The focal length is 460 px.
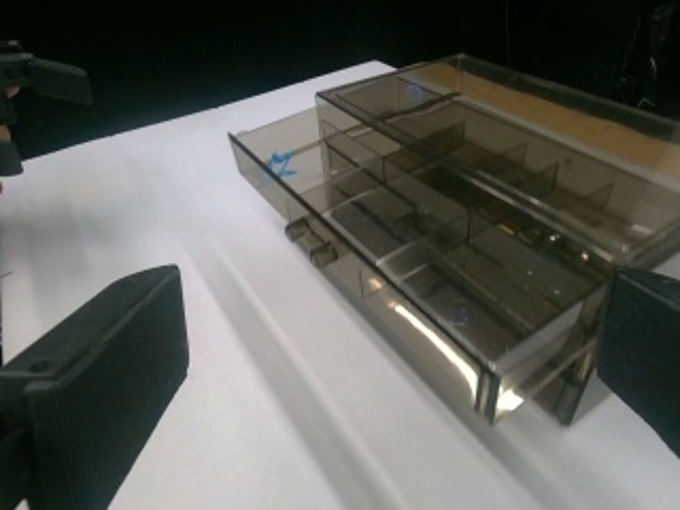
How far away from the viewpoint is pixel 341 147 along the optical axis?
1.030 feet

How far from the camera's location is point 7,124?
0.355m

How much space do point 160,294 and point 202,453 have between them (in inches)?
7.32

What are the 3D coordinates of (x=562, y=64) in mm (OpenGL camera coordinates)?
(708, 607, -1461)

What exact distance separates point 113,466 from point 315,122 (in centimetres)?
28.3

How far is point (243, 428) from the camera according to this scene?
9.61 inches

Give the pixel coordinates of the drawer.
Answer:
[392, 264]

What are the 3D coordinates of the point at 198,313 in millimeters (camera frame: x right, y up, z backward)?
(-95, -39, -311)

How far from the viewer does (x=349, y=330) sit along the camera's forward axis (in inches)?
11.42

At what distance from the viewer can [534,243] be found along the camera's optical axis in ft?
0.680

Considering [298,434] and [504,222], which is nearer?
[504,222]

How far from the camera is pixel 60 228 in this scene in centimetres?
40.3

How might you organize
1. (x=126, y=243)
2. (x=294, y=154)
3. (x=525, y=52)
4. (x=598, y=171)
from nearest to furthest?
(x=598, y=171) → (x=294, y=154) → (x=126, y=243) → (x=525, y=52)

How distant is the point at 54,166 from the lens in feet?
1.619

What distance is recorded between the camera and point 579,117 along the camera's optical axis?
11.00 inches

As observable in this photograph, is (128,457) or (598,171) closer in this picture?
(128,457)

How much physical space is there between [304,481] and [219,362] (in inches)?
3.61

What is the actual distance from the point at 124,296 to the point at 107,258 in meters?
0.324
